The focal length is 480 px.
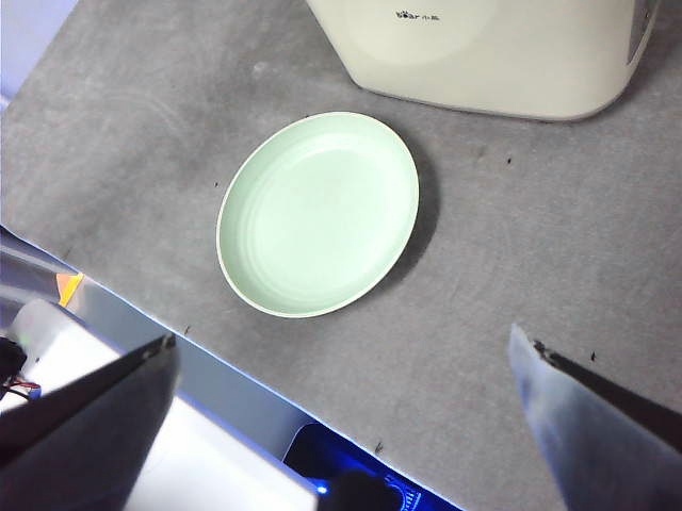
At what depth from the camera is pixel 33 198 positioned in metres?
0.637

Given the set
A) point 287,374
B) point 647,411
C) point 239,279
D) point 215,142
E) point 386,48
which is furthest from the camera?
point 215,142

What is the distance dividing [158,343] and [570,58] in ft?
1.003

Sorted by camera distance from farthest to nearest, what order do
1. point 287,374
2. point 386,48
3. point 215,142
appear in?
point 215,142
point 287,374
point 386,48

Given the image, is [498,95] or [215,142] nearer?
[498,95]

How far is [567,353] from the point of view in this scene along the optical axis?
0.328 meters

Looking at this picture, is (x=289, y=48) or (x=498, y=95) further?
(x=289, y=48)

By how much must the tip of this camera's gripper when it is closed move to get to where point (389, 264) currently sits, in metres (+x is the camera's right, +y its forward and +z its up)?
(0.031, 0.242, 0.018)

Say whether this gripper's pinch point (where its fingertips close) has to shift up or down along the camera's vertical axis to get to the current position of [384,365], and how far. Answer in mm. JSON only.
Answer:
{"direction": "down", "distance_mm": 62}

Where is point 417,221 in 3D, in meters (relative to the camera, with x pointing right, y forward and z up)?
(0.057, 0.406, 0.027)

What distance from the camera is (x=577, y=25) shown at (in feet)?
0.932

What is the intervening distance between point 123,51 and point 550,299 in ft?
2.143

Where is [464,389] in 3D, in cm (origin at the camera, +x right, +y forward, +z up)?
(8.2, 34.7, -9.7)

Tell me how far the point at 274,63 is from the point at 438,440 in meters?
0.433

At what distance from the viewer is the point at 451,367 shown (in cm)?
35.5

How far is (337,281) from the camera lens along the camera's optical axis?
16.13 inches

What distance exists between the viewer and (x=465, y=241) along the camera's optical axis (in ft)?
1.259

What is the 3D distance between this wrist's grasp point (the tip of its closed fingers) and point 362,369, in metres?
0.256

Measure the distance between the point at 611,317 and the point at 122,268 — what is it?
18.57 inches

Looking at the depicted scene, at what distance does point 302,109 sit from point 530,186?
0.252 m

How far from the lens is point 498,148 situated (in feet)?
1.313

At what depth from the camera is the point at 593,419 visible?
98mm

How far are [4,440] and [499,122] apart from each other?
40.5cm

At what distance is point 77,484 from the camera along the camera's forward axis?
8.7 cm

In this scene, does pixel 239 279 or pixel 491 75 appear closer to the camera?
pixel 491 75

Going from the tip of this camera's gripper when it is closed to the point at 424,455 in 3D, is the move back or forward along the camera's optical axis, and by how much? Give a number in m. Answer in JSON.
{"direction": "forward", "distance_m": 0.208}

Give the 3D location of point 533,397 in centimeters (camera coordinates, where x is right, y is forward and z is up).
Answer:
(4.6, 12.0, -3.6)
